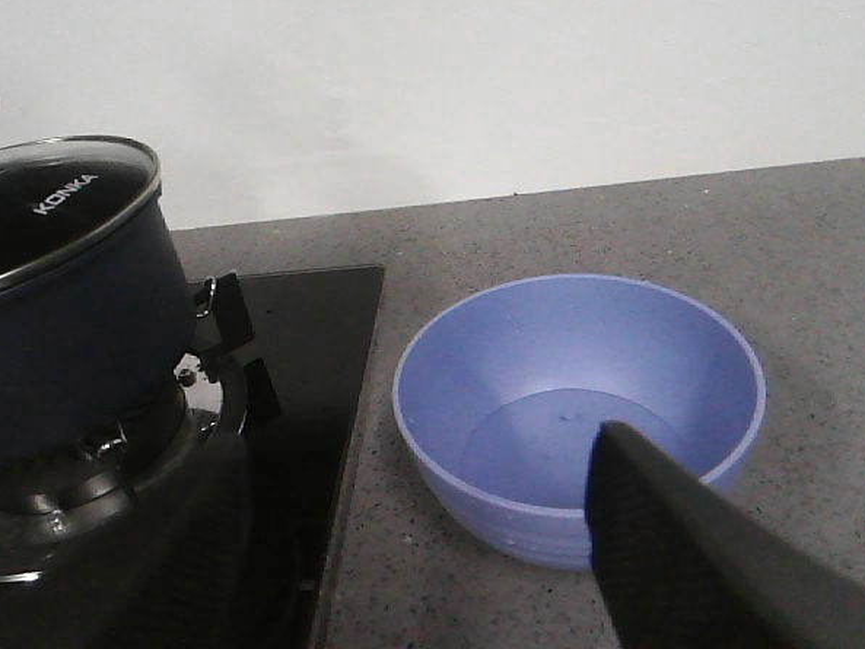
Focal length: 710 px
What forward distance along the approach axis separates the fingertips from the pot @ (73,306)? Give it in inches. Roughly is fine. About 7 in, forward only.
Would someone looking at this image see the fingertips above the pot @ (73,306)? No.
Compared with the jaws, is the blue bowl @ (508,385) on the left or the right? My answer: right.
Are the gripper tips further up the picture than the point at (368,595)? Yes.
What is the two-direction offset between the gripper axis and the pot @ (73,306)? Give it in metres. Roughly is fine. Move the gripper 0.14 m left and 0.04 m down.
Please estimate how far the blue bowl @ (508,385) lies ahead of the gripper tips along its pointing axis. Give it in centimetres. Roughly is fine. I'd say 23 cm.
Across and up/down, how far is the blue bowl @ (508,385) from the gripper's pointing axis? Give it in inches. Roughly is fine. Move 2 in right and 4 in down.
